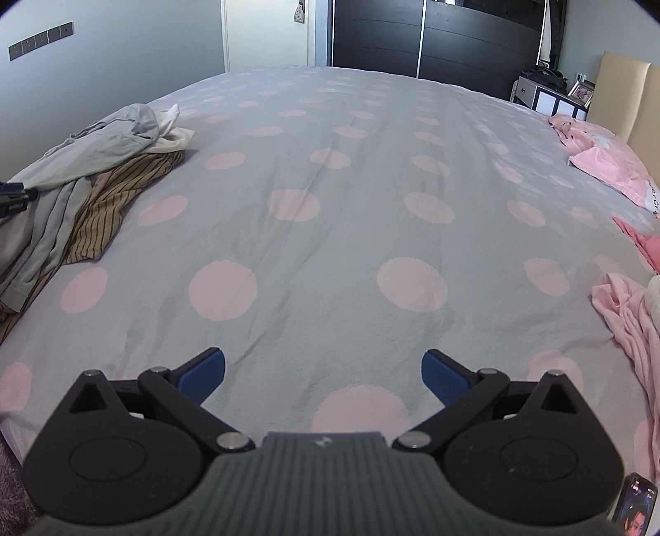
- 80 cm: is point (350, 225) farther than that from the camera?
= No
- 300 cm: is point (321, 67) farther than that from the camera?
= No
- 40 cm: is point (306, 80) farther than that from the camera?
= Yes
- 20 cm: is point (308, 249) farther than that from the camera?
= Yes
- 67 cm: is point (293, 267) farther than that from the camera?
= No
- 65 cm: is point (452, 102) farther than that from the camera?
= Yes
